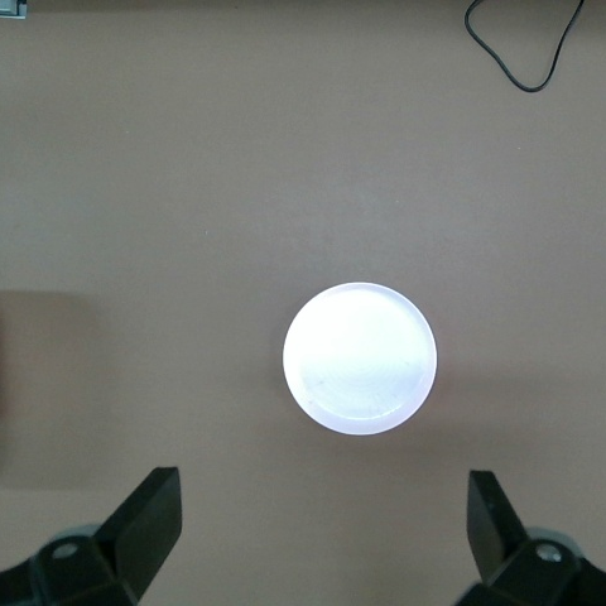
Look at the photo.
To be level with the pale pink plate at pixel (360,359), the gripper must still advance 43.3 centimeters.
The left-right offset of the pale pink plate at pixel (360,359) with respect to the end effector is 1.3 centimeters right.
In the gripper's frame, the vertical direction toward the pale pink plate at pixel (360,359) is down.
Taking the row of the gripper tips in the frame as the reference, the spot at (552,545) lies below it.
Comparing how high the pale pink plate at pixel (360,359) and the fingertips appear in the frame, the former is higher.
